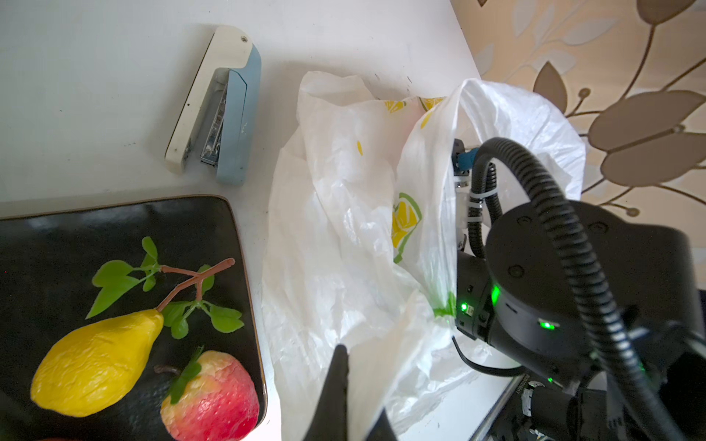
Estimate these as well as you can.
what depth is the plate @ 114,229 at 19.9 cm.
what depth is the yellow pear @ 95,362 at 15.2 cm.
what depth is the spot at 164,263 at 21.1 cm.
